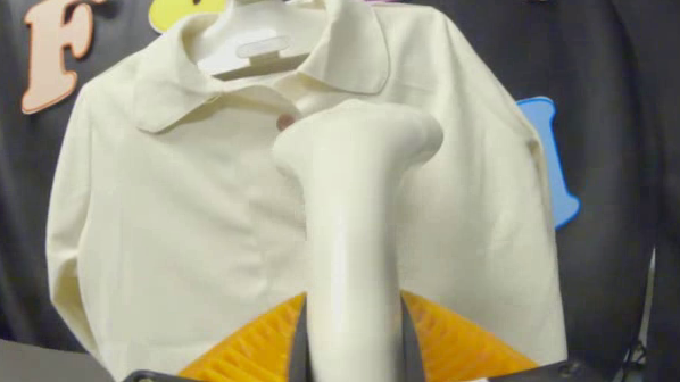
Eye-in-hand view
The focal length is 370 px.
Measured in 3D, the distance from the shirt at pixel <167, 215> to the steamer at pixel <355, 259> is 19.1 centimeters.
Seen from the camera, the shirt at pixel <167, 215> lies at a depth of 26.5 centimeters.
Relative to the camera, the steamer at pixel <355, 259> sits at a depth of 13.1 centimeters.
